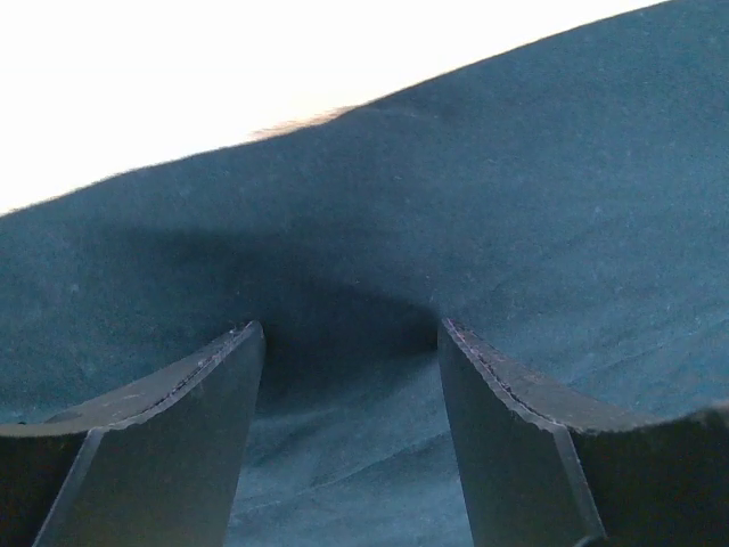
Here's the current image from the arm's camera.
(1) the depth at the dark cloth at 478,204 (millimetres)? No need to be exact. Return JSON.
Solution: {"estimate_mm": 146}
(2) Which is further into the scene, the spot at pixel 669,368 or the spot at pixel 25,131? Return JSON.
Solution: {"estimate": "spot at pixel 669,368"}
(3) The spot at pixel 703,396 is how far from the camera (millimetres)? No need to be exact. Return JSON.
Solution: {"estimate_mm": 203}
